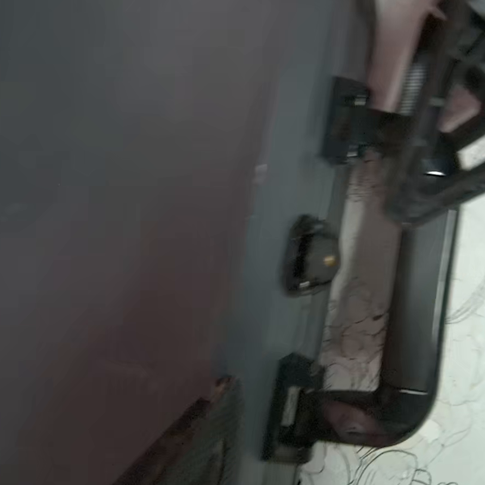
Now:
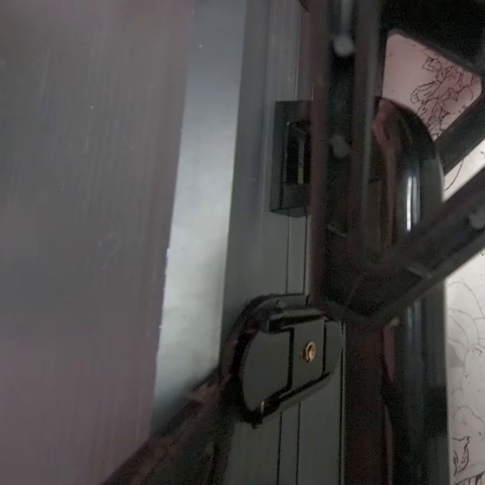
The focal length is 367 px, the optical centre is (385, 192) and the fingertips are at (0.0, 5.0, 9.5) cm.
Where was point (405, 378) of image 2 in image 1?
[410, 284]
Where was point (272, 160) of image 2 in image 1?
[324, 118]
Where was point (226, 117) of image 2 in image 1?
[307, 82]
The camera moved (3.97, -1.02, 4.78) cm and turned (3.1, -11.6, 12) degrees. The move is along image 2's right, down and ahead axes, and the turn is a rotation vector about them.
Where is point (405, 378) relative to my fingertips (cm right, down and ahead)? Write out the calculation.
Same point in image 1: (410, 284)
Lens distortion: small
Without the rotation = (410, 284) rotated by (-3.1, 11.6, -12) degrees = (509, 294)
Shift in x = 509 - 405 = 104 px
Pixels from centre = 509 - 385 = 124 px
Depth = (focal length * move right - pixels from centre * move ahead) / shift = (367 * 3.97 - 124 * 4.78) / 104 = (1456.99 - 592.72) / 104 = 864.27 / 104 = 8.3 cm
Right of the camera: about 0.5 cm
Down from the camera: about 4.0 cm
From the fingertips = (right, down, depth) - fingertips = (0.5, 4.0, 8.3) - (0.0, 5.0, 9.5) = (0.5, -1.0, -1.2) cm
If I closed now, would that point be between the fingertips? maybe
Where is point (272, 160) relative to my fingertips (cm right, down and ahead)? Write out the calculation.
Same point in image 1: (324, 118)
Lens distortion: small
Without the rotation = (324, 118) rotated by (-3.1, 11.6, -12) degrees = (387, 146)
Shift in x = 387 - 272 = 115 px
Pixels from centre = 387 - 385 = 2 px
Depth = (focal length * move right - pixels from centre * move ahead) / shift = (367 * 3.97 - 2 * 4.78) / 115 = (1456.99 - 9.56) / 115 = 1447.43 / 115 = 12.6 cm
Right of the camera = (x - centre x) * depth / focal length = (272 - 385) * 12.6 / 367 = -3.9 cm
Down from the camera = (y - centre y) * depth / focal length = (160 - 192) * 12.6 / 367 = -1.1 cm
From the fingertips = (right, down, depth) - fingertips = (-3.9, -1.1, 12.6) - (0.0, 5.0, 9.5) = (-3.9, -6.1, 3.1) cm
If I closed now, would that point be between the fingertips? no
